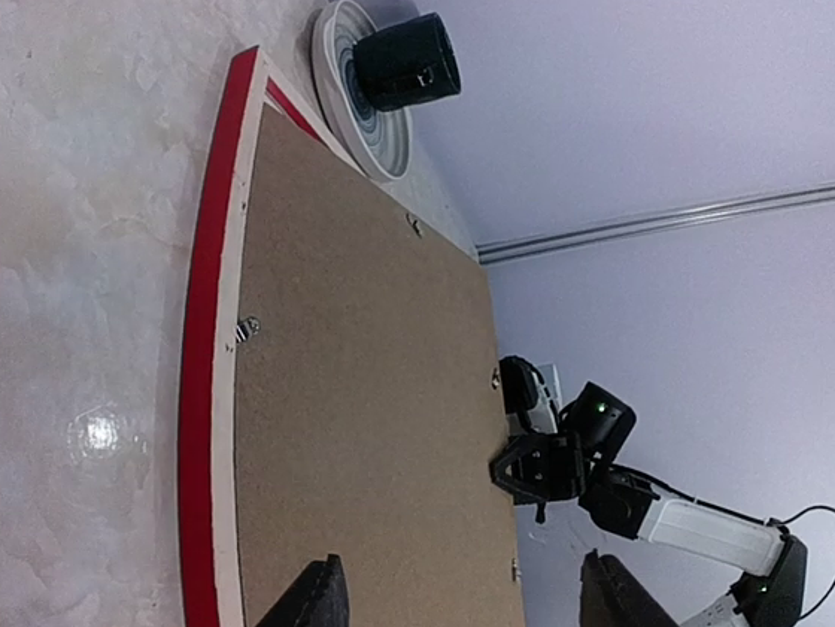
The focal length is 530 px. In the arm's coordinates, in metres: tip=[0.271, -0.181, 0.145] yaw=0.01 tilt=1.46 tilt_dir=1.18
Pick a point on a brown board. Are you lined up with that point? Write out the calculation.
Brown board: at (370, 414)
Going straight down, the gripper lands at: (56, 563)
Error right in the image ≈ 0.147 m
Error up in the image ≈ 0.140 m
Image right, in the arm's axes = (cos(yaw), sin(yaw)) = (cos(0.01), sin(0.01)) = (1.000, 0.010)
Image up, in the arm's axes = (-sin(yaw), cos(yaw)) = (-0.010, 1.000)
Move = error right × image right + error up × image up = 0.147 × (1.000, 0.010) + 0.140 × (-0.010, 1.000) = (0.146, 0.141) m
New position = tip + move = (0.271, -0.181) + (0.146, 0.141) = (0.417, -0.040) m
Length of the move = √(0.146² + 0.141²) = 0.203 m
Lined up (within 0.02 m)? 0.203 ≥ 0.02, so no
